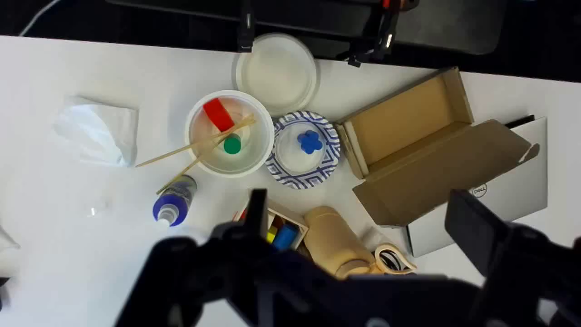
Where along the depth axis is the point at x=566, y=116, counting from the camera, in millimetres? It's 753 millimetres away.
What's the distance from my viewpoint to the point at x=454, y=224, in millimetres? Depth: 152 millimetres.
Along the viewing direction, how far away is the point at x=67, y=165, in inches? Maybe 23.7 inches.
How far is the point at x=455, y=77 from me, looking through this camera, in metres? 0.653 metres.
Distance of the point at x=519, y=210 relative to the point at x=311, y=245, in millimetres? Best guess: 516 millimetres.
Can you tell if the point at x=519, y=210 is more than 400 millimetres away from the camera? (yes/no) Yes.
